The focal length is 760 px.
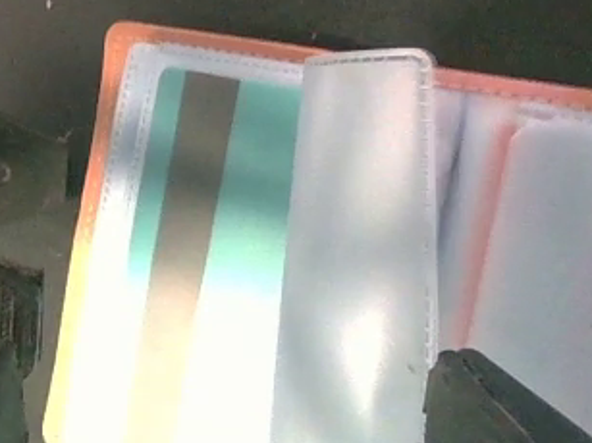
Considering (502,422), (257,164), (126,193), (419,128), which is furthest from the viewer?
(126,193)

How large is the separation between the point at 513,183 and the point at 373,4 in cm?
4.4

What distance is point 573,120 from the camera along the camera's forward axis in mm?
124

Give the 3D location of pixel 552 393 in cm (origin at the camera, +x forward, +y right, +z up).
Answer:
(12.8, 4.0, -2.7)

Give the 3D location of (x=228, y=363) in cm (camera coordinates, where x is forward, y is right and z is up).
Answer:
(15.4, -1.4, -2.8)

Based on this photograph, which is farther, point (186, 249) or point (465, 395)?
point (186, 249)

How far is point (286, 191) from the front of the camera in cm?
14.4

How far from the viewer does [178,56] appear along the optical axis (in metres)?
0.161

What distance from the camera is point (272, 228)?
14.6 centimetres

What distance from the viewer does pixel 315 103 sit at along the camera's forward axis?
12.2 cm

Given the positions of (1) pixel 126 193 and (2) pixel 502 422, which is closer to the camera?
(2) pixel 502 422

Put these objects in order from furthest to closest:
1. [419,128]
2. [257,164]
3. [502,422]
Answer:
1. [257,164]
2. [419,128]
3. [502,422]

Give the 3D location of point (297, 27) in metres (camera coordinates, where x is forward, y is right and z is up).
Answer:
(0.153, 0.000, 0.040)

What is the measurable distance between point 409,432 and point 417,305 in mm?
18

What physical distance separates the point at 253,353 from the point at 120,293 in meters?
0.037

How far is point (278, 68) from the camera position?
0.147 metres

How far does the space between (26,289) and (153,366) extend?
0.212 feet

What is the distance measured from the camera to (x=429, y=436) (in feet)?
0.346

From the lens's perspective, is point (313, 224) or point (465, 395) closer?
point (465, 395)

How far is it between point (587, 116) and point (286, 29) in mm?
61

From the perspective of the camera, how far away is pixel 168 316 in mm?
161

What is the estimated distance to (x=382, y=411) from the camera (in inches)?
4.62
